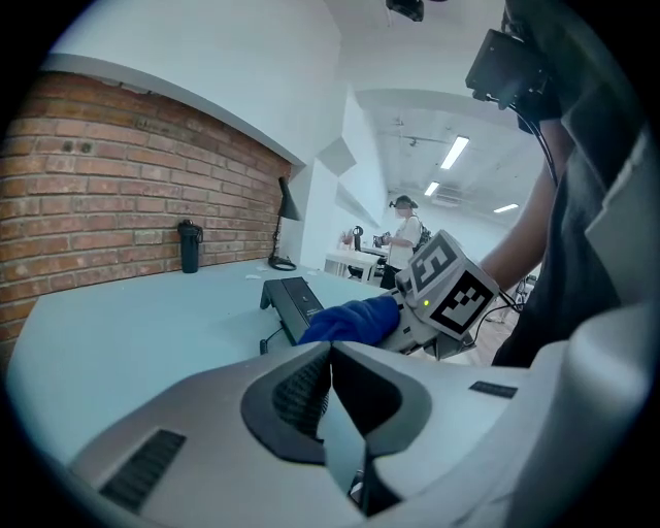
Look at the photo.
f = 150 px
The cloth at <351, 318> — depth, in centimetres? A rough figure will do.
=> The cloth at <351, 318> sits about 18 centimetres away.
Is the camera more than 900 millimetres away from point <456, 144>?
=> Yes
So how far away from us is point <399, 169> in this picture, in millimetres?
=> It's about 3702 millimetres away.
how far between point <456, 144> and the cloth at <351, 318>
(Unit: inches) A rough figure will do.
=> It comes to 145 inches.
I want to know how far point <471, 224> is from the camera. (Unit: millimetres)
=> Looks like 3938 millimetres.
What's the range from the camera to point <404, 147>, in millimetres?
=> Point <404, 147> sits about 2746 millimetres away.
